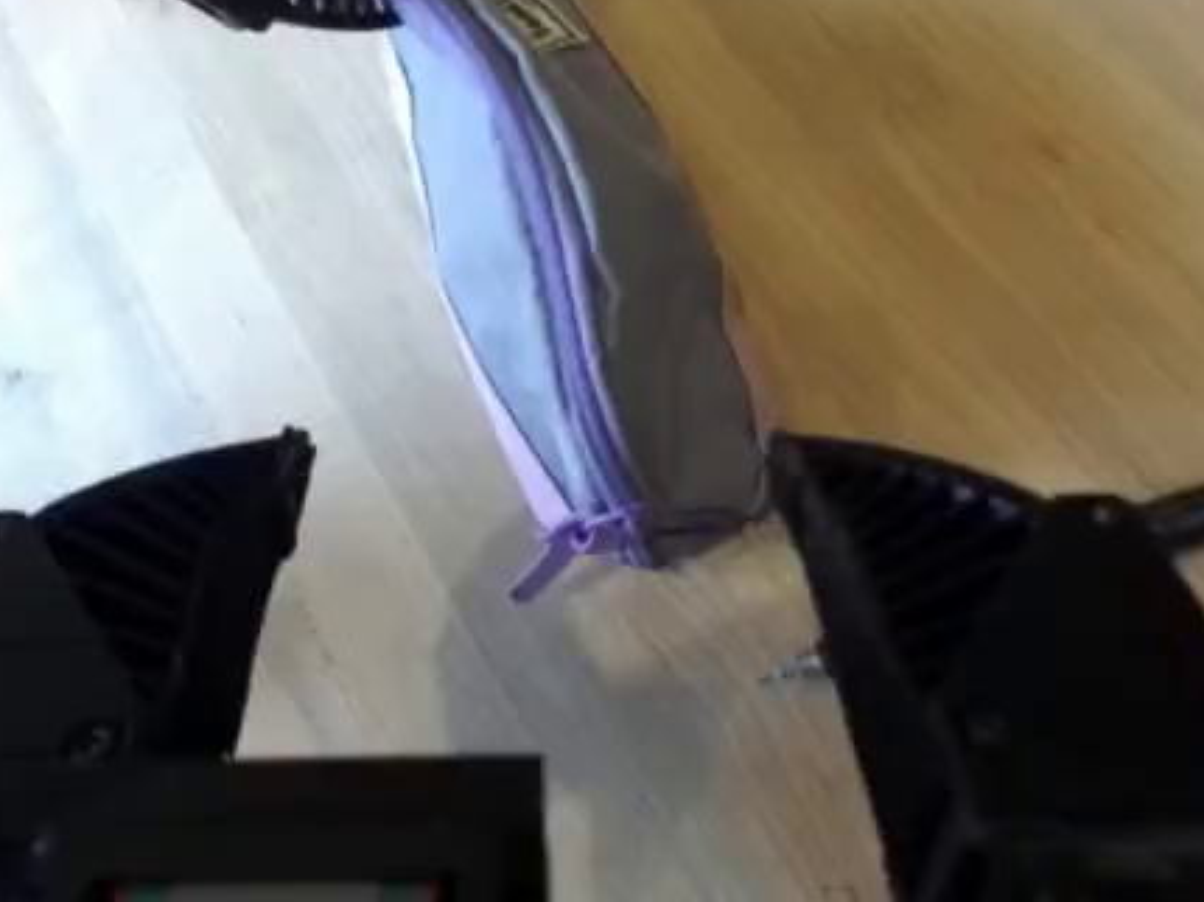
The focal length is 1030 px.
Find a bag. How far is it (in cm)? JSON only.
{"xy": [578, 261], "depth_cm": 25.5}
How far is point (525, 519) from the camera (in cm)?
33.5
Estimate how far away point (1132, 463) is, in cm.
29.3
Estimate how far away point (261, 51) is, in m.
0.407
